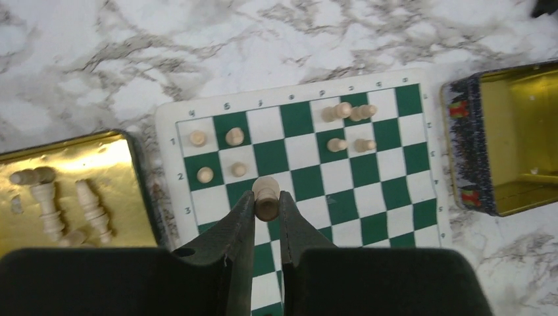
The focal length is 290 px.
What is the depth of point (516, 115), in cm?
39.2
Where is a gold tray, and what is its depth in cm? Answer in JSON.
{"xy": [95, 158], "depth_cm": 27.9}
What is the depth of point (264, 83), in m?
0.317
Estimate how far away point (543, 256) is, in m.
0.420
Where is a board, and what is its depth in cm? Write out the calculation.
Position in the image: (370, 194)
Edges: (170, 194), (439, 156)
Size in pixels = sqrt((439 - 170)^2 + (194 - 156)^2) = 272 px
Real size: about 33.2 cm
Depth = focal length * real size / size in pixels = 290 * 33.2 / 272 = 35.4 cm
